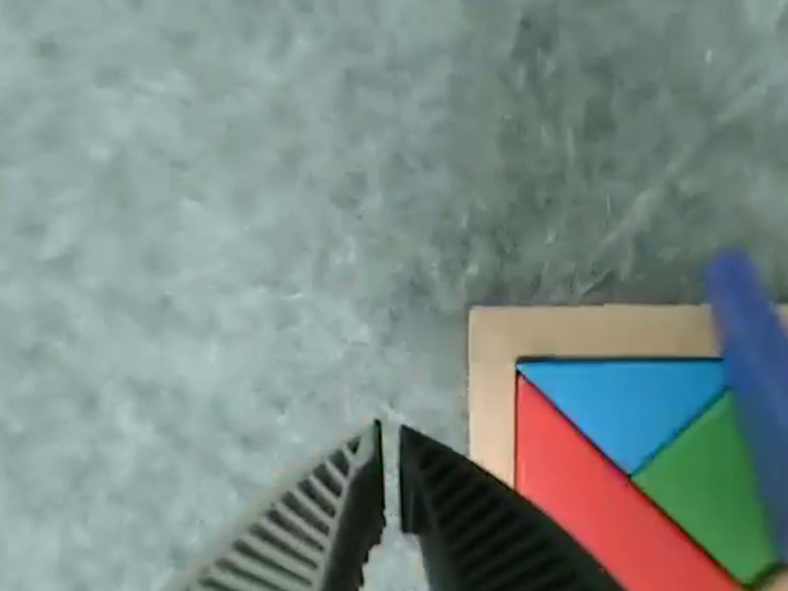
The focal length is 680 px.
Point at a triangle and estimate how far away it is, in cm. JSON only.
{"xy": [628, 407], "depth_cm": 14.6}
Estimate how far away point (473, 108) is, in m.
0.146
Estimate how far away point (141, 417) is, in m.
0.163
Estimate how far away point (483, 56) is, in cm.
14.4
